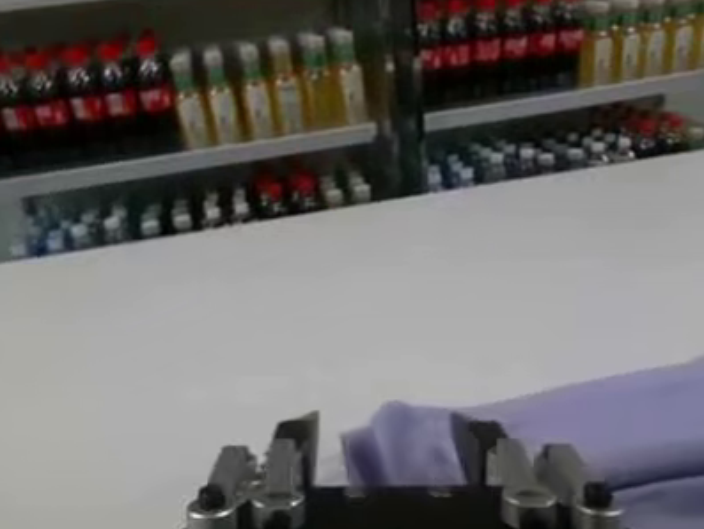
What's the distance to point (309, 15) from the camera position?

Around 152cm.

Can you tell how far point (570, 70) is from the camera?

Around 143cm.

Distance of point (547, 238) from the lens?

Around 47cm.

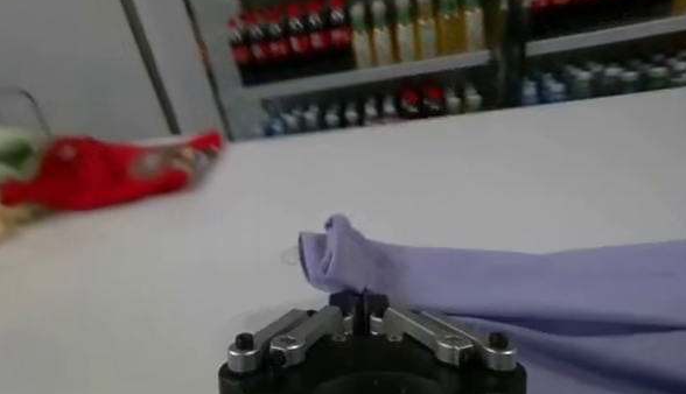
What's the distance to point (188, 191) from the camera position?

Around 50cm.

Can you tell how far point (644, 23) is from the camera?

Around 113cm.

Distance of point (134, 338) from the lens?

Around 29cm.

